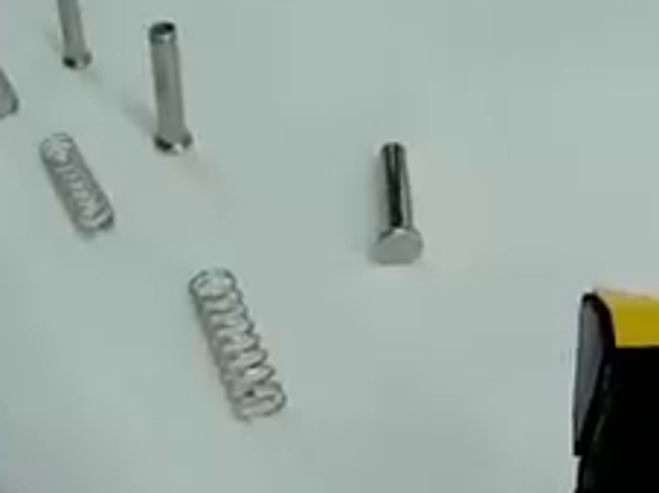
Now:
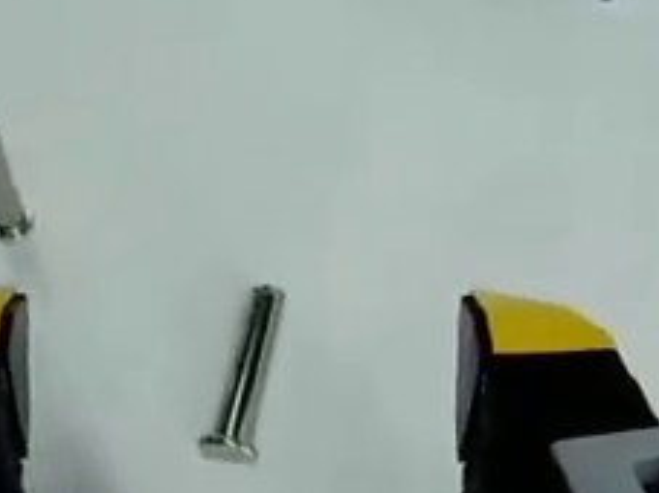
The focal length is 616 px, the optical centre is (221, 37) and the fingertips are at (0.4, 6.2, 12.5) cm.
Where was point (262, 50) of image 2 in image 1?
[332, 20]
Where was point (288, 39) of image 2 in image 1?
[350, 12]
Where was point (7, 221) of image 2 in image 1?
[171, 138]
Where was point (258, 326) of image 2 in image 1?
[394, 164]
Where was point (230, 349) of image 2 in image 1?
[377, 185]
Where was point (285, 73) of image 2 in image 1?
[355, 32]
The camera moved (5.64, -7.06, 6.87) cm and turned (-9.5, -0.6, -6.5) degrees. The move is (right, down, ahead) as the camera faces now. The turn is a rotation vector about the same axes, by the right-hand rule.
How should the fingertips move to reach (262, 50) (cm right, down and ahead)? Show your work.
Same point in image 1: (332, 20)
Lens distortion: small
Without the rotation = (332, 20) rotated by (9.5, 0.6, 6.5) degrees = (348, -70)
Parallax in y = -70 - 50 = -120 px
Pixels from centre = -70 - 37 = -107 px
Depth = (focal length × move down - pixels from centre × move ahead) / parallax = (616 × (-7.06) - (-107) × 6.87) / (-120) = (-4348.96 - (-735.09)) / (-120) = -3613.87 / (-120) = 30.1 cm
Right of the camera = (x - centre x) × depth / focal length = (262 - 221) × 30.1 / 616 = 2.0 cm
Down from the camera = (y - centre y) × depth / focal length = (50 - 37) × 30.1 / 616 = 0.6 cm
Offset = (right, down, depth) - fingertips = (2.0, 0.6, 30.1) - (0.4, 6.2, 12.5) = (1.6, -5.6, 17.6) cm
Would closing now pinch that exact spot? no
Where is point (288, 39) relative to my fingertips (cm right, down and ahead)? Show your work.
Same point in image 1: (350, 12)
Lens distortion: small
Without the rotation = (350, 12) rotated by (9.5, 0.6, 6.5) degrees = (367, -76)
Parallax in y = -76 - 39 = -115 px
Pixels from centre = -76 - 37 = -113 px
Depth = (focal length × move down - pixels from centre × move ahead) / parallax = (616 × (-7.06) - (-113) × 6.87) / (-115) = (-4348.96 - (-776.31)) / (-115) = -3572.65 / (-115) = 31.1 cm
Right of the camera = (x - centre x) × depth / focal length = (288 - 221) × 31.1 / 616 = 3.4 cm
Down from the camera = (y - centre y) × depth / focal length = (39 - 37) × 31.1 / 616 = 0.1 cm
Offset = (right, down, depth) - fingertips = (3.4, 0.1, 31.1) - (0.4, 6.2, 12.5) = (3.0, -6.1, 18.6) cm
Would closing now pinch that exact spot? no
